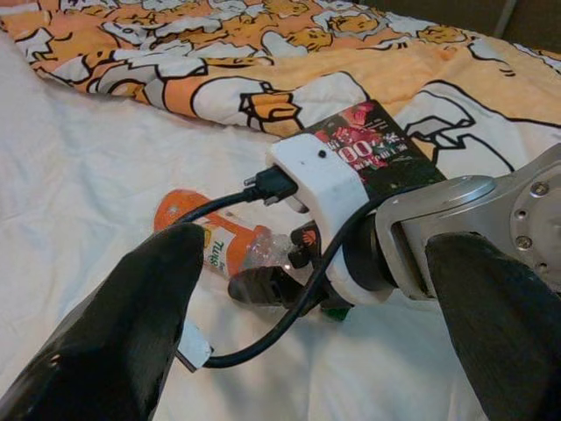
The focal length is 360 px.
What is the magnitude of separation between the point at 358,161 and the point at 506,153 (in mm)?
173

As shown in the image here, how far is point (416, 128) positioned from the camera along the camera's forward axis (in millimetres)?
436

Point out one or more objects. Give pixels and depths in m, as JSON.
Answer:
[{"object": "bottle", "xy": [216, 241], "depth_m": 0.307}]

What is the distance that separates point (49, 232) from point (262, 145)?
0.253m

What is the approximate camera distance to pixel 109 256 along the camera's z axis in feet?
1.058

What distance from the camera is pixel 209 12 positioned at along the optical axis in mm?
854

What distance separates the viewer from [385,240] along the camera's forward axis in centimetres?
18.5

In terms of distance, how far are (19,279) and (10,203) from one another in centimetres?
11.0

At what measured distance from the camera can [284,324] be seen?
0.191 m

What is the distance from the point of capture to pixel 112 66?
52.4 centimetres

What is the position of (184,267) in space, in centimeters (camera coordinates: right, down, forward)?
(-2.4, 1.4, 8.6)

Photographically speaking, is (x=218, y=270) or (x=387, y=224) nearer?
(x=387, y=224)

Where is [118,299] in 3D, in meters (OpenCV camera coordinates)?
(-0.030, 0.016, 0.063)

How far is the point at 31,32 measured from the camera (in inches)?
27.10

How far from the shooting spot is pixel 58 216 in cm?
35.7

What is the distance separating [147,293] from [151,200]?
33.6cm

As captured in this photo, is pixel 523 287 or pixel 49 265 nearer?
pixel 523 287
